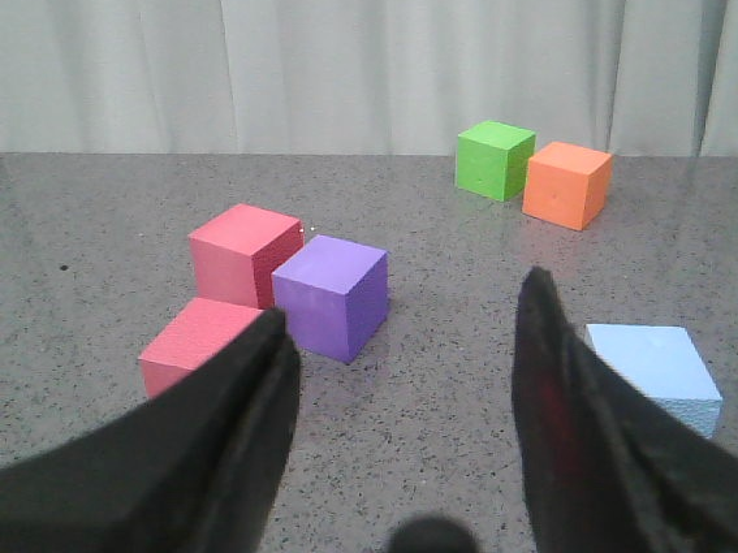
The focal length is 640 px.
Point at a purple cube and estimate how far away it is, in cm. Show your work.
Location: (331, 286)
Opposite edges: (314, 351), (343, 241)
Size in the image = sqrt((343 - 314)^2 + (351 - 241)^2) = 114 px
Physical size: about 8.2 cm
Distance = focal length * physical size / size in the image = 640 * 8.2 / 114 = 46.0 cm
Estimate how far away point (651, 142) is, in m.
0.76
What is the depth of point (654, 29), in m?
0.69
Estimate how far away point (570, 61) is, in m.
0.72
